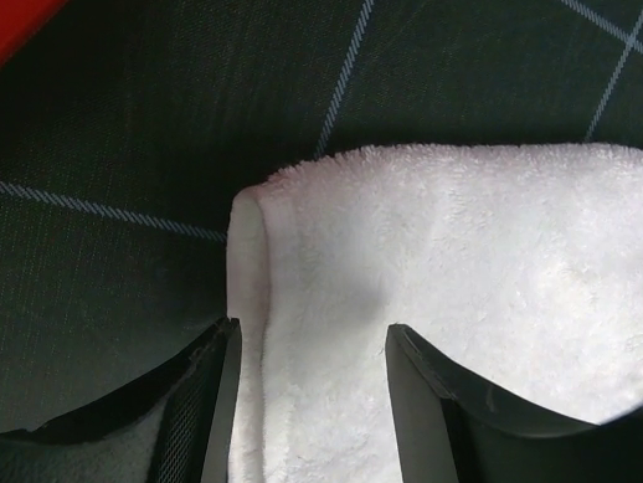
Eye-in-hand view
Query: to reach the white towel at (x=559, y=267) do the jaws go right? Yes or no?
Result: Yes.
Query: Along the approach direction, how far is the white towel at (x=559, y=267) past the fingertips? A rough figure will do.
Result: That'd be 4 centimetres.
